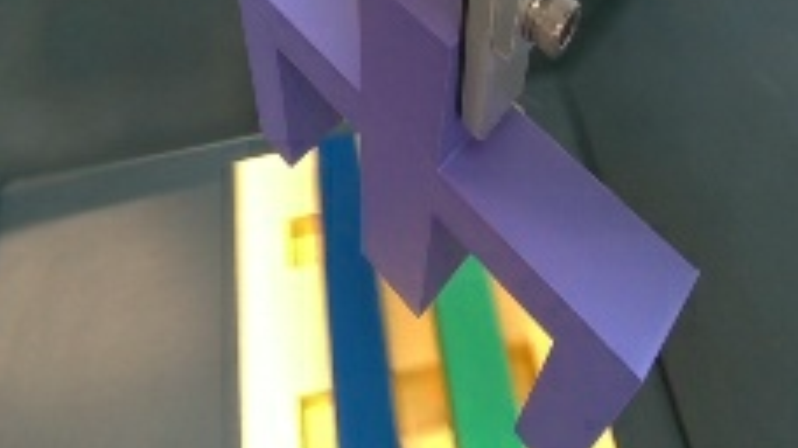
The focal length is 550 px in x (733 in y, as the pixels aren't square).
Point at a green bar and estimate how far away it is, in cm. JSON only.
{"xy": [474, 351], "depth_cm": 33.7}
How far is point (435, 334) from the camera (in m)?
0.37
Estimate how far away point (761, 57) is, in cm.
39.6
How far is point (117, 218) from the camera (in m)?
0.47
